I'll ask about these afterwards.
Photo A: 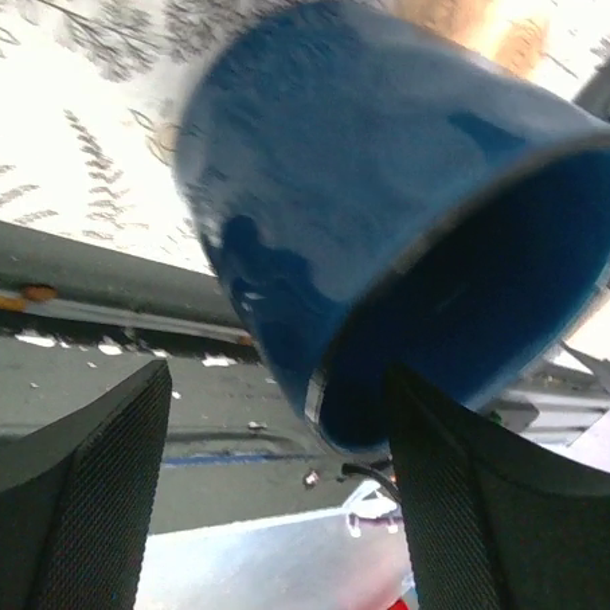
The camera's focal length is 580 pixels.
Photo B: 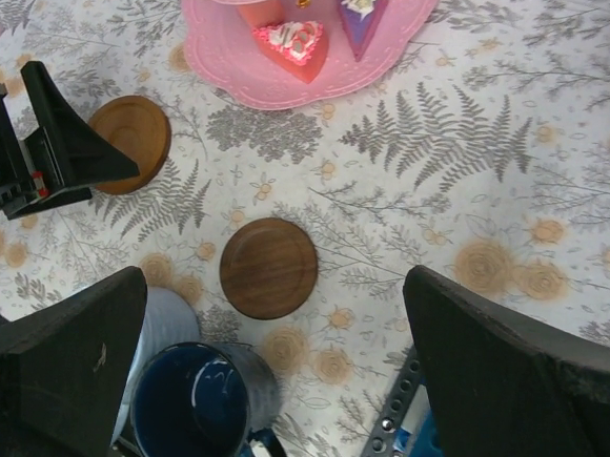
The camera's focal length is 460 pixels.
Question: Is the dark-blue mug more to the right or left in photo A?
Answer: Right

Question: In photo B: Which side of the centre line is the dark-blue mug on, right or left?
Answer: Left

